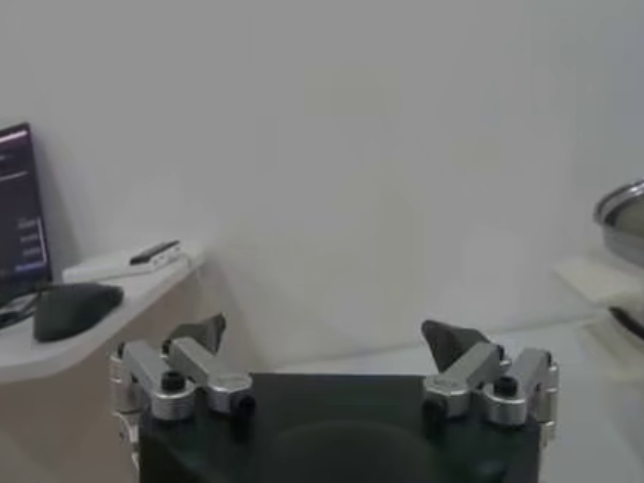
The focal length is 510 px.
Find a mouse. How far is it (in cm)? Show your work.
Location: (77, 304)
Opposite edges: (36, 312), (109, 312)
Size in the image = 109 − 36 = 73 px
True size ≈ 6.9 cm
Depth = focal length × true size ÷ size in the image = 510 × 6.9 ÷ 73 = 48.2 cm
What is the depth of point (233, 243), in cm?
74.6
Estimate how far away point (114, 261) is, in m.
0.722
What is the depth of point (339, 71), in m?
0.681
